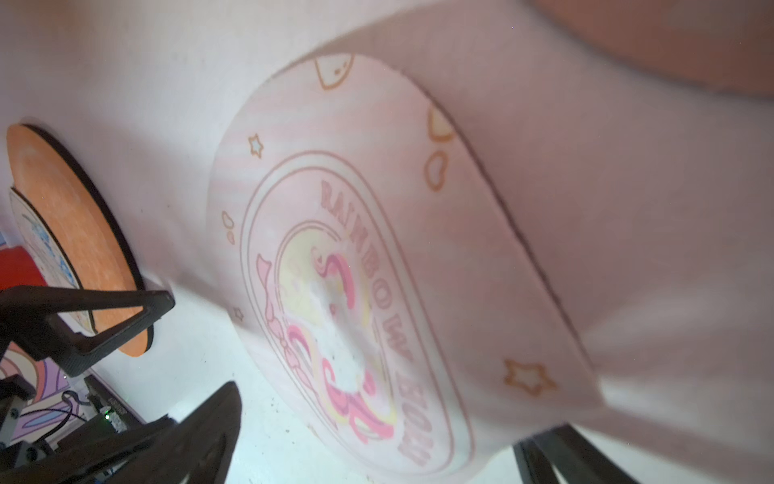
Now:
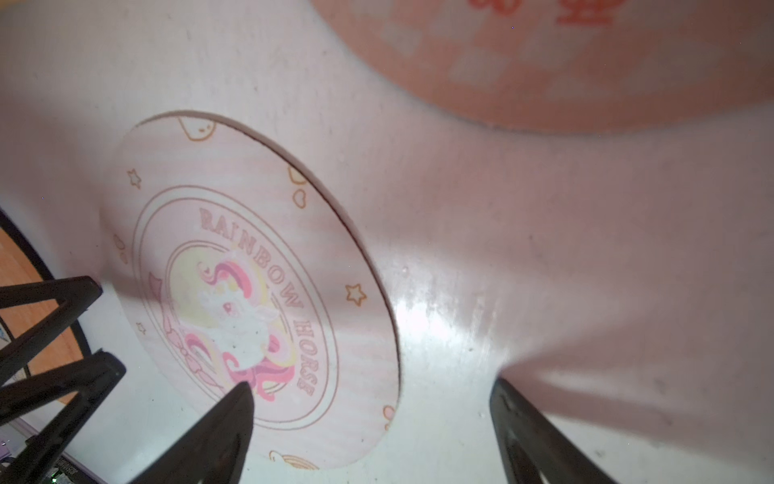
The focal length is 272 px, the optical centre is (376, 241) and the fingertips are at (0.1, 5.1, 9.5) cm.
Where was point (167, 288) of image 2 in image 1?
[276, 273]
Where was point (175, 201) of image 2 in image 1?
[299, 171]
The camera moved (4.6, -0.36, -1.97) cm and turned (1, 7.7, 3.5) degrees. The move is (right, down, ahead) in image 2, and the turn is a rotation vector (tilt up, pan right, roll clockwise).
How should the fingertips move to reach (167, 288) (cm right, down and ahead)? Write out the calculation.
Match in image 1: (276, 273)
Lens distortion: small
Corrected for the turn = (276, 273) rotated by (-1, -7.7, -3.5) degrees = (234, 288)
Disparity in x = 234 - 167 = 67 px
Pixels from centre = 234 - 376 = -142 px
Depth = (focal length · move right - pixels from centre · move ahead) / disparity = (272 · 4.6 - (-142) · (-1.97)) / 67 = (1251.2 - 279.74) / 67 = 971.46 / 67 = 14.5 cm
Right of the camera ≈ -11.2 cm
Down from the camera ≈ 2.3 cm
From the fingertips = (right, down, depth) - fingertips = (-11.2, 2.3, 14.5) - (0.1, 5.1, 9.5) = (-11.3, -2.8, 5.0) cm
If I closed now, would that point be between the fingertips? no
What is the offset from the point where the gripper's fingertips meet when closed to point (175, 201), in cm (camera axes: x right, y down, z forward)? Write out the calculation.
Match in image 1: (299, 171)
Lens distortion: small
Corrected for the turn = (299, 171) rotated by (-1, -7.7, -3.5) degrees = (254, 179)
Disparity in x = 254 - 175 = 79 px
Pixels from centre = 254 - 376 = -122 px
Depth = (focal length · move right - pixels from centre · move ahead) / disparity = (272 · 4.6 - (-122) · (-1.97)) / 79 = (1251.2 - 240.34) / 79 = 1010.86 / 79 = 12.8 cm
Right of the camera = (x - centre x) · depth / focal length = (175 - 376) · 12.8 / 272 = -9.5 cm
Down from the camera = (y - centre y) · depth / focal length = (201 - 241) · 12.8 / 272 = -1.9 cm
From the fingertips = (right, down, depth) - fingertips = (-9.5, -1.9, 12.8) - (0.1, 5.1, 9.5) = (-9.6, -7.0, 3.3) cm
If I closed now, would that point be between the fingertips? no
